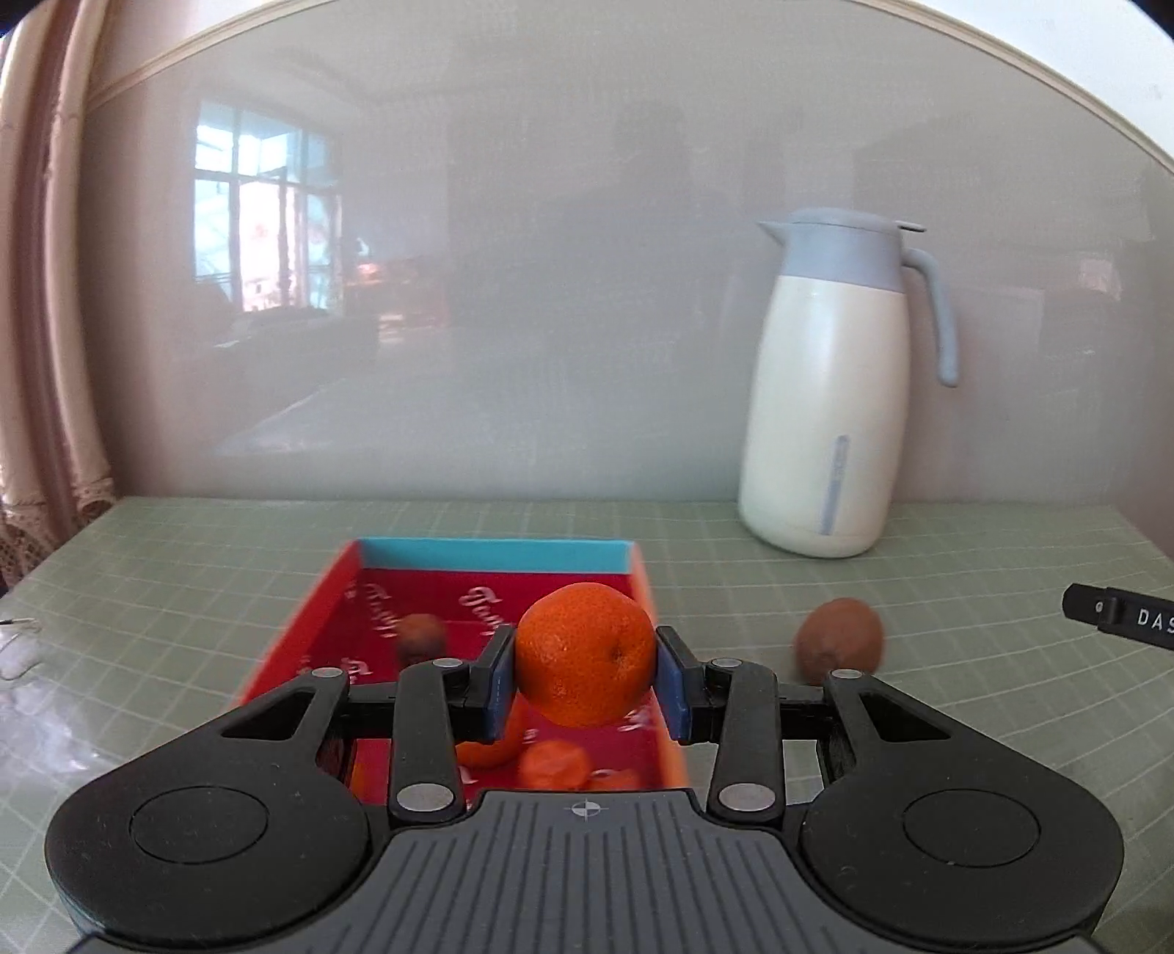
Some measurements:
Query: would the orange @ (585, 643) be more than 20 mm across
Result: Yes.
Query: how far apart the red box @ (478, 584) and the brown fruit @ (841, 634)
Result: Estimated: 205 mm.
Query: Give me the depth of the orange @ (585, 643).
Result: Depth: 120 mm.
